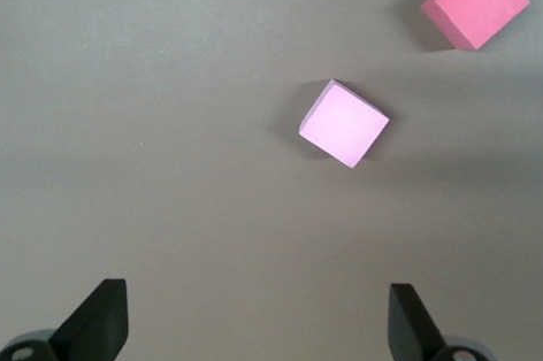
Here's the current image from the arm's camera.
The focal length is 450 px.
Q: To separate the pink block at (344,124) from the red block at (476,1) by inserting the gripper between them, on which side of the red block at (476,1) does it enter in the image, right or left?
Options: right | left
A: left
Q: If a bug swapped left and right in a detector, which object would it wrongly call the right one, the pink block at (344,124) or the red block at (476,1)?
Options: the pink block | the red block
A: the pink block
